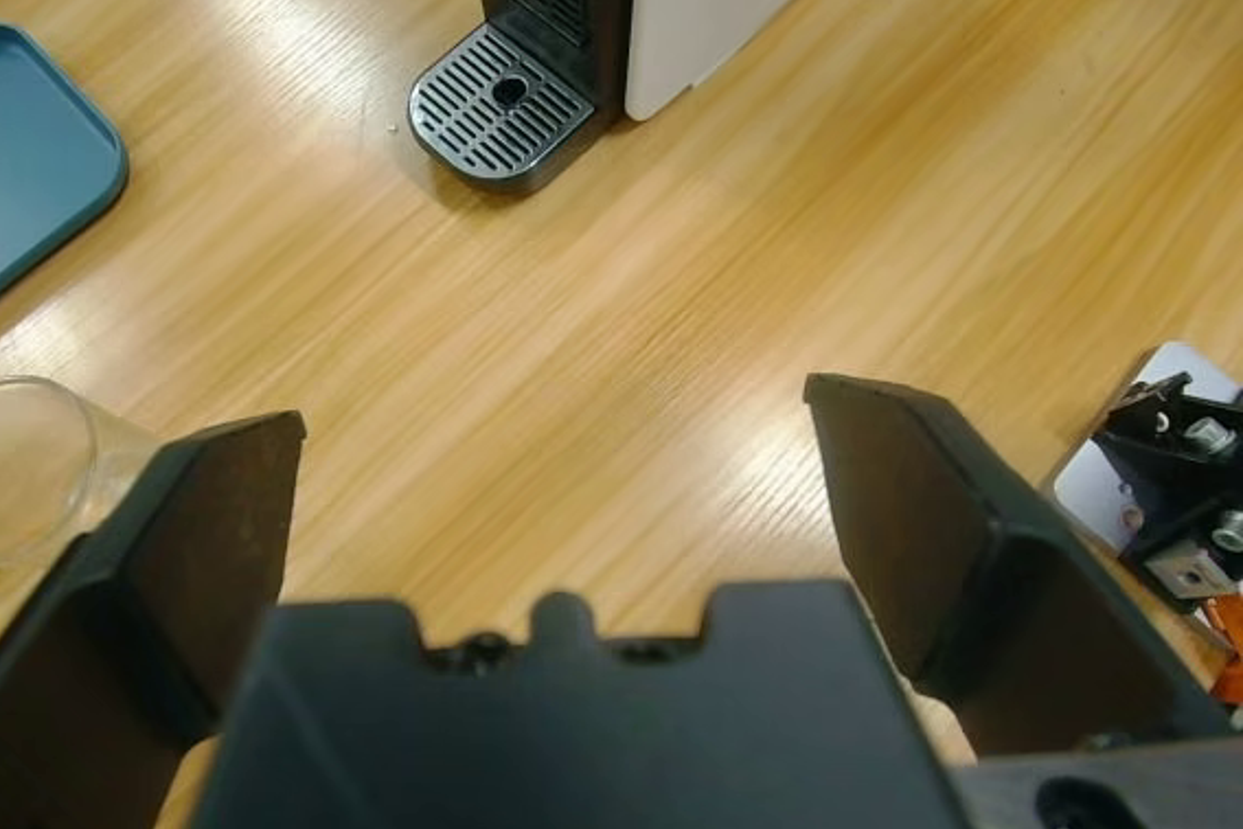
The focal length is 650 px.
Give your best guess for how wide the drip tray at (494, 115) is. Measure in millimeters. about 86 mm
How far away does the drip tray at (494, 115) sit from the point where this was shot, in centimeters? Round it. about 33 cm
